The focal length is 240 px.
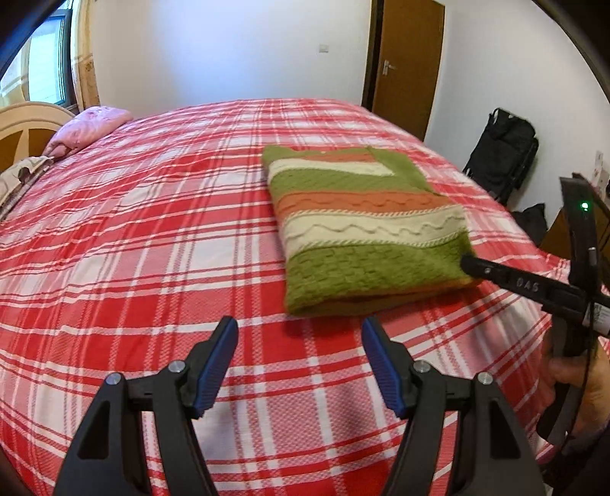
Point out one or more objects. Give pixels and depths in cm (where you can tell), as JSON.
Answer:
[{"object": "plaid bed", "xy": [153, 237], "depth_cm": 22.5}, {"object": "striped sweater", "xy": [366, 225]}]

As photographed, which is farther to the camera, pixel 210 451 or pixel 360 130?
pixel 360 130

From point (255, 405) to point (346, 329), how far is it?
8.5 centimetres

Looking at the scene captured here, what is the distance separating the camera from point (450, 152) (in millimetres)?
2029

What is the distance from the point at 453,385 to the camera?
6.4 cm

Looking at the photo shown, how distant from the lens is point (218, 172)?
1.113 feet

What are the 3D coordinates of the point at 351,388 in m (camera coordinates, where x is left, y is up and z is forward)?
(-0.033, -0.082, 0.139)

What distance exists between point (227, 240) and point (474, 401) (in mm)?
230

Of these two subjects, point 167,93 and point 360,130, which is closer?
point 360,130

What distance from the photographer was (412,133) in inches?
79.82

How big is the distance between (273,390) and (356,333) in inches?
2.88

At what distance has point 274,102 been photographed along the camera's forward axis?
0.873m

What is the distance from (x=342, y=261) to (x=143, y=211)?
10.44 inches

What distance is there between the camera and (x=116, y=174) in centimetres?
35.3

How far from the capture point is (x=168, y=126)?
1.985 feet

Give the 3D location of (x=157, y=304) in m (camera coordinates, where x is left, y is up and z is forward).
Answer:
(0.120, -0.033, 0.169)

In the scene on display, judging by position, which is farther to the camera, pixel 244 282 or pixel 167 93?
pixel 167 93

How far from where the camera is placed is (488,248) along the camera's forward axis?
26.1 cm
